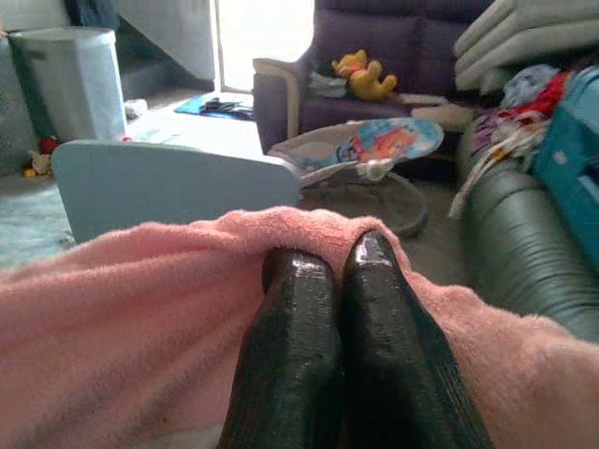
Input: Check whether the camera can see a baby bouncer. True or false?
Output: true
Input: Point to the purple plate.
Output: This image doesn't seem to have a purple plate in it.
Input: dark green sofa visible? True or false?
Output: true
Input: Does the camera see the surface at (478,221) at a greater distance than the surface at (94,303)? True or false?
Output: true
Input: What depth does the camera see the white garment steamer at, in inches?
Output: This image doesn't seem to have a white garment steamer in it.
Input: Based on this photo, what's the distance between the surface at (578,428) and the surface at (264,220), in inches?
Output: 3.0 in
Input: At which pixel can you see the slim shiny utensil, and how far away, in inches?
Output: I can't answer that: there isn't a slim shiny utensil in the photo.
